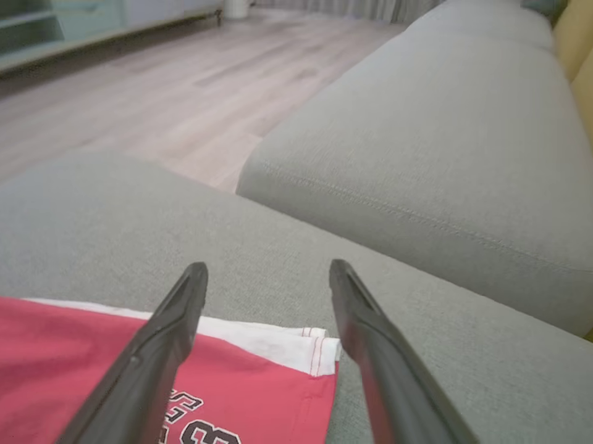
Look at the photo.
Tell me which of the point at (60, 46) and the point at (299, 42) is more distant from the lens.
point at (299, 42)

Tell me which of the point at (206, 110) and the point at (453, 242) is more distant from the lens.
point at (206, 110)

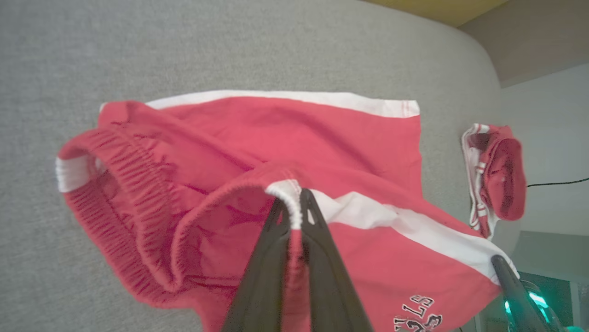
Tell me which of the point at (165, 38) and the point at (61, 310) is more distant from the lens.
point at (165, 38)

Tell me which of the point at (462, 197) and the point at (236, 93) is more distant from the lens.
point at (462, 197)

